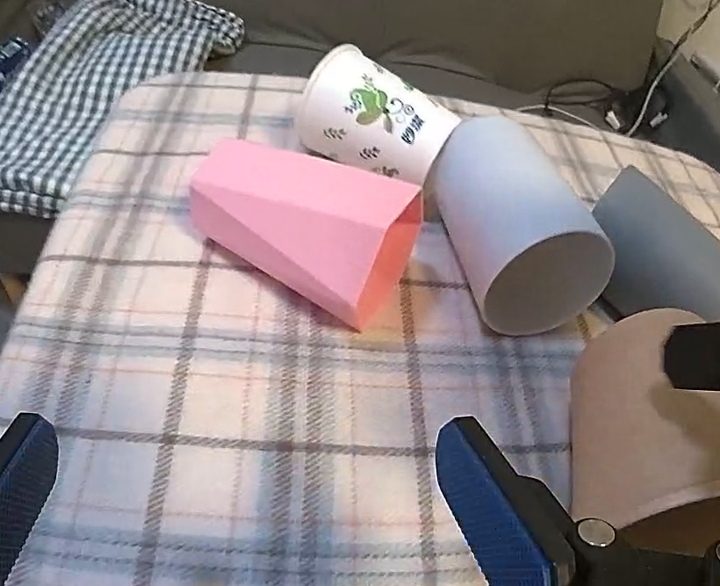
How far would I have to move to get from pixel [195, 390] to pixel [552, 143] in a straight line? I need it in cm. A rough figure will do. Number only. 34
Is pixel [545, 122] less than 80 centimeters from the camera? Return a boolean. true
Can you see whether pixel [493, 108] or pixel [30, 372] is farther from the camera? pixel [493, 108]
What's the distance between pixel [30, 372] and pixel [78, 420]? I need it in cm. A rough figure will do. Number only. 3
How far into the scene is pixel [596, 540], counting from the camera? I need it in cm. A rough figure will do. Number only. 7
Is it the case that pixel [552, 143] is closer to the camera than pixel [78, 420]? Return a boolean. false
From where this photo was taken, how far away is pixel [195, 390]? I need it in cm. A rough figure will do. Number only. 21
